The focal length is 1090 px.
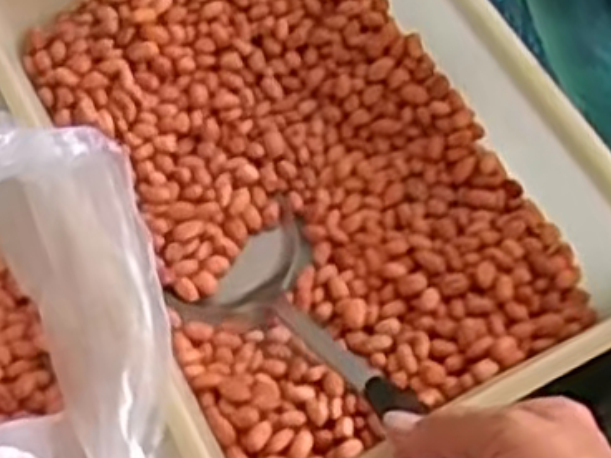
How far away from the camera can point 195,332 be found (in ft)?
2.00

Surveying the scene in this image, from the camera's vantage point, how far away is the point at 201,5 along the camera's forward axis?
0.68 meters

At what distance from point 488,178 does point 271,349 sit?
6.44 inches

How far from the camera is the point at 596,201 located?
1.949 ft

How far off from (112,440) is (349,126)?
0.26m

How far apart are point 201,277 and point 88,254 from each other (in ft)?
0.32

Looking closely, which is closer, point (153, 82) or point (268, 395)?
point (268, 395)

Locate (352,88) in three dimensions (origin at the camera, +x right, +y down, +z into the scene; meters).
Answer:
(0.029, -0.086, 0.671)

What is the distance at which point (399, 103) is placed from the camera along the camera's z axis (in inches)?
26.22

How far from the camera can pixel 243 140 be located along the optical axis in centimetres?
65.8

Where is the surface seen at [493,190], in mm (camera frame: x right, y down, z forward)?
(109, -23, 645)

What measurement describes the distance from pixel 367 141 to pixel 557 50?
5.45 inches

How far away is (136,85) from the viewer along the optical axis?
0.65 metres

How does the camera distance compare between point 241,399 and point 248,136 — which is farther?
point 248,136

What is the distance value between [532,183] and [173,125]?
21.3cm

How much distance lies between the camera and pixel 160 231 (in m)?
0.62

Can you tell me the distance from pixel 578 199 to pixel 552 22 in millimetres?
157

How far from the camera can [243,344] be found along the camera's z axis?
0.61m

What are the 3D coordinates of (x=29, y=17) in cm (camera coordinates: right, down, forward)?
(-17.6, -13.5, 67.9)

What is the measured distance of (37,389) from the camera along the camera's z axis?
22.19 inches
